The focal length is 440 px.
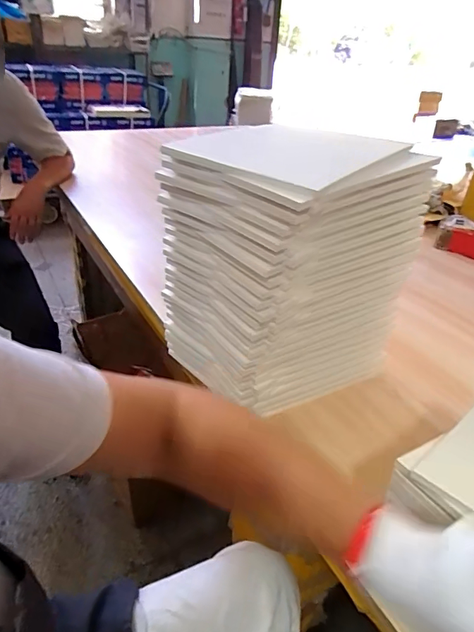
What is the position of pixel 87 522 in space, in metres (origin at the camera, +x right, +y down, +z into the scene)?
(-0.440, 0.608, 1.302)

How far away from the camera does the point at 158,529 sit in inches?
50.32

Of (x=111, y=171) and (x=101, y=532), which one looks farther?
(x=111, y=171)

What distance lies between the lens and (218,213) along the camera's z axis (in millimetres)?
460

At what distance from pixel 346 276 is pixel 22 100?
1.197m

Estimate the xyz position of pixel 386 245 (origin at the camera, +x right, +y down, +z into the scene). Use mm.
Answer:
(182, -86, 539)

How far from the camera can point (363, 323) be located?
0.602 meters

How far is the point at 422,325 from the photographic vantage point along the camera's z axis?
0.802m

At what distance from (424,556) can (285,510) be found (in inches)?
3.60

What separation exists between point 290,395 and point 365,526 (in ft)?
1.046

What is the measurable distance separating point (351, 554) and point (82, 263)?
165.4 centimetres

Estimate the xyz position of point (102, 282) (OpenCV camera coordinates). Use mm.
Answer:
(-527, -133, 1734)

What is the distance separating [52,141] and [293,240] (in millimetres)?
1176

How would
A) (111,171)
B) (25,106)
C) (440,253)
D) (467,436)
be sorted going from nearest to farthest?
(467,436) → (440,253) → (25,106) → (111,171)

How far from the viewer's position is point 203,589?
1.677ft

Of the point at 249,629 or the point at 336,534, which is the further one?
the point at 249,629

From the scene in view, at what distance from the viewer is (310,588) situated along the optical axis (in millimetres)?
742

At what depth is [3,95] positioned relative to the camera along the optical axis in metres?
1.242

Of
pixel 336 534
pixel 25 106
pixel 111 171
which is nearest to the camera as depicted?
pixel 336 534

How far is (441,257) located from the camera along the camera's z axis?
1080 millimetres

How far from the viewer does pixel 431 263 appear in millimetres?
1050

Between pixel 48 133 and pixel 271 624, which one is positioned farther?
pixel 48 133

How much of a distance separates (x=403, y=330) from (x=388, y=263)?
0.252 meters
